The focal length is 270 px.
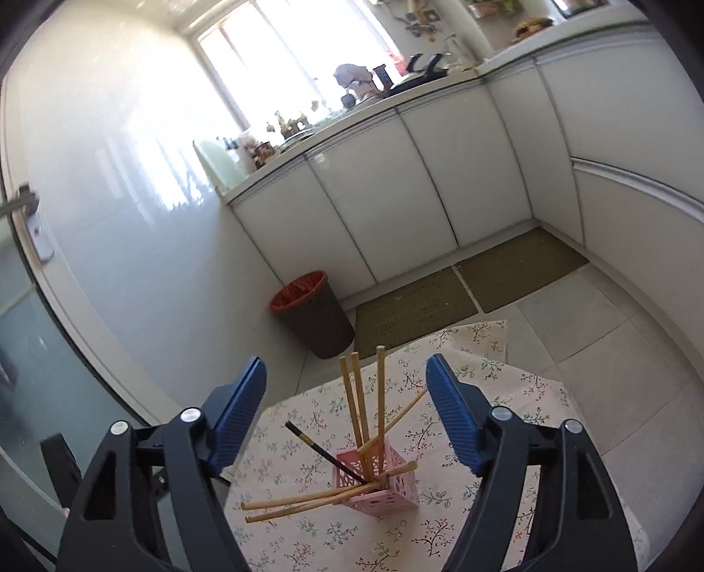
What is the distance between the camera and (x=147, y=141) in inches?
26.88

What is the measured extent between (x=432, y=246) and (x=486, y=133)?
55.1 cm

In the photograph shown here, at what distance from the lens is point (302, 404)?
21.53 inches

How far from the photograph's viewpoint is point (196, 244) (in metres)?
0.83

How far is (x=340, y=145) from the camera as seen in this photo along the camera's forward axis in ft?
3.07

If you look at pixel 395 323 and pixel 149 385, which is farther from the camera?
pixel 395 323

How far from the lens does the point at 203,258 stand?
83.9 cm

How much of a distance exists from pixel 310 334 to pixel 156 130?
41.97 inches

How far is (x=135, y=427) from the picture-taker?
33.6 cm

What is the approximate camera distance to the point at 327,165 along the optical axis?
3.208 ft

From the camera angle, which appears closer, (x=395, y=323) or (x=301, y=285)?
(x=395, y=323)

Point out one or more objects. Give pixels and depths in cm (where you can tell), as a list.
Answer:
- pink lattice holder (379, 502): 24.3 cm
- black chopstick (324, 453)
- floral tablecloth (519, 405): 30.7 cm

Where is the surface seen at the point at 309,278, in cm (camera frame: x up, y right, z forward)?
(5.5, -16.6, 115.9)

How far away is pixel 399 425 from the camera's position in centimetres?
39.7

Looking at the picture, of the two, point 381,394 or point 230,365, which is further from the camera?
point 230,365

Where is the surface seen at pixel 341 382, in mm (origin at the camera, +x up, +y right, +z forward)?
(-189, -14, 539)

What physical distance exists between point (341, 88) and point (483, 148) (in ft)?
3.21

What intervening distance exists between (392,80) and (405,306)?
4.192 ft
